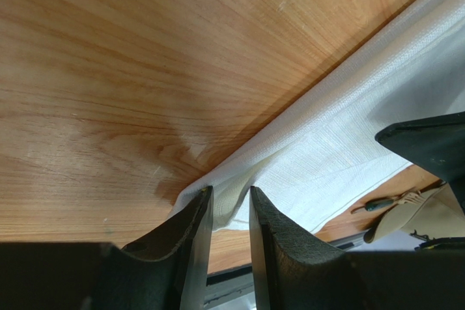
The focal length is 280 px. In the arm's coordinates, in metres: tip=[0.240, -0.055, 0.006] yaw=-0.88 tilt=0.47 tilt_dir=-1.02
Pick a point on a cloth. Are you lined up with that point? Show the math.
Cloth: pixel (425, 71)
Going straight down, the gripper lands at: (229, 189)
Gap right in the picture ~ 0.116 m
Gap up in the picture ~ 0.037 m
Picture right, in the arm's axes = (cos(yaw), sin(yaw)) = (cos(-0.88), sin(-0.88)) = (0.637, -0.771)
Picture up, in the arm's axes = (-sin(yaw), cos(yaw)) = (0.771, 0.637)
Move = gap right * picture right + gap up * picture up = 0.116 * (0.637, -0.771) + 0.037 * (0.771, 0.637) = (0.102, -0.066) m
Target = tip + move = (0.240, -0.055) + (0.102, -0.066) = (0.342, -0.121) m
Length of the move = sqrt(0.102**2 + (-0.066)**2) = 0.121 m
Lined up (within 0.02 m)? 0.121 >= 0.02, so no
